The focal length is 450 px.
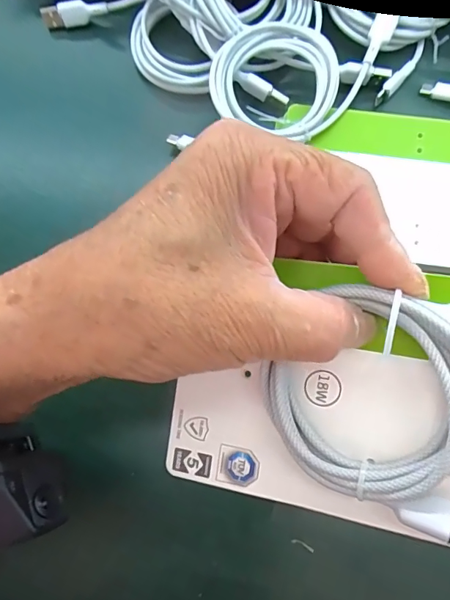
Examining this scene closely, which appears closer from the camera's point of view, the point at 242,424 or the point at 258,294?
the point at 258,294

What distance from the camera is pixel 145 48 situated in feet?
0.98

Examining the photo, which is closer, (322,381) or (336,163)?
(336,163)

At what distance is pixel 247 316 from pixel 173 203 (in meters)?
0.04

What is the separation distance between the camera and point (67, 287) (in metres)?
0.14

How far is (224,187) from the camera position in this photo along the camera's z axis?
139mm

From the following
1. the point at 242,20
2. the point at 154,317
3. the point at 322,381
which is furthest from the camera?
the point at 242,20

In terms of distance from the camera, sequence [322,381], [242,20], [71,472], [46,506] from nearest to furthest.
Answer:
[46,506] < [322,381] < [71,472] < [242,20]

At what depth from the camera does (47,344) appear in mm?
138

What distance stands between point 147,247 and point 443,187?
0.21m

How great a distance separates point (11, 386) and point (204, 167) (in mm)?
96

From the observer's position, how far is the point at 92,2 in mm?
302

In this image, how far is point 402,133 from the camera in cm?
27.9

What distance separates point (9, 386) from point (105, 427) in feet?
0.45

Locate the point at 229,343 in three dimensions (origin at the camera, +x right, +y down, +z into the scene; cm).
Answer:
(0.1, 1.3, 13.6)

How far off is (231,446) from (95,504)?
12.5cm

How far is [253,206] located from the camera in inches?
5.65

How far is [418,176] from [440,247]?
46mm

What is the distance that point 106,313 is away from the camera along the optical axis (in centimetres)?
13.2

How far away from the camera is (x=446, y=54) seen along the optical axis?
297mm

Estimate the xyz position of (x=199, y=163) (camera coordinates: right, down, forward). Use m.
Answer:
(-0.008, -0.043, 0.140)

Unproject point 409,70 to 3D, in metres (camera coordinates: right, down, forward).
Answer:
(0.121, -0.151, 0.295)

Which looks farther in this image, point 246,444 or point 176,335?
point 246,444
